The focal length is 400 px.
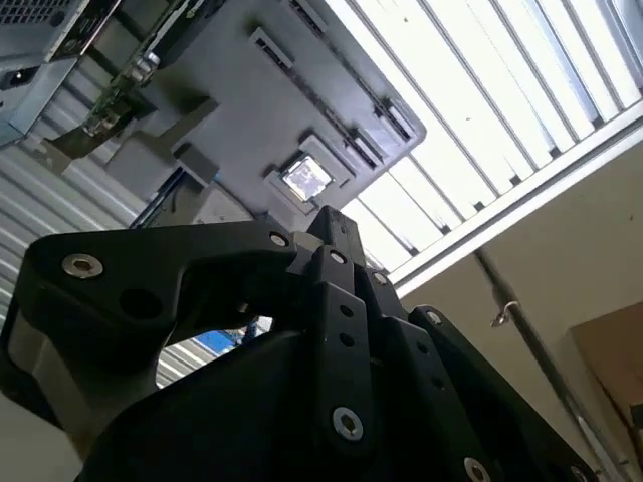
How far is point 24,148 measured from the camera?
36.3 centimetres

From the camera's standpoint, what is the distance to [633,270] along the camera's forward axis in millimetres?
1325

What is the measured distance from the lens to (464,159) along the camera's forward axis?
1.198 feet

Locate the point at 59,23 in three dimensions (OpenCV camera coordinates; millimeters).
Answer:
(-167, -139, 252)

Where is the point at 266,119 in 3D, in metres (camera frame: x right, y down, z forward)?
(-0.046, -0.103, 0.339)

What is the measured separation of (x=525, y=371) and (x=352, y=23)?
1.58 m

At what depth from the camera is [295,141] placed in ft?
1.14

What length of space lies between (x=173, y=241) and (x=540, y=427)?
91mm

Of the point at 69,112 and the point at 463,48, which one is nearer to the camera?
the point at 463,48

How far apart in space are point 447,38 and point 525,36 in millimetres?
62

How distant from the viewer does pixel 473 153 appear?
1.189 ft

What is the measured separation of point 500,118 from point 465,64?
5.9 centimetres

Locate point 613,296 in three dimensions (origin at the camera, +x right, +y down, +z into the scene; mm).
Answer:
(1032, 199, 1386)

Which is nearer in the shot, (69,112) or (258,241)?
(258,241)

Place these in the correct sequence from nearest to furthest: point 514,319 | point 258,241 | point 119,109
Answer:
point 258,241, point 119,109, point 514,319

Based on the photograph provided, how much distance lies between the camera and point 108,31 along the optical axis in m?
0.31

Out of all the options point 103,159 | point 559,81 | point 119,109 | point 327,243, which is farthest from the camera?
point 103,159

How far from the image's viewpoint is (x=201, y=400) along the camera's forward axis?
0.06 metres

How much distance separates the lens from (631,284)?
53.61 inches

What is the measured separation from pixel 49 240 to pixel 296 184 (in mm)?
293

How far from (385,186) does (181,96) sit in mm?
197

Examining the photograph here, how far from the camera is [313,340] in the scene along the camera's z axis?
7.9cm

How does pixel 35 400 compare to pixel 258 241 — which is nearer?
pixel 35 400
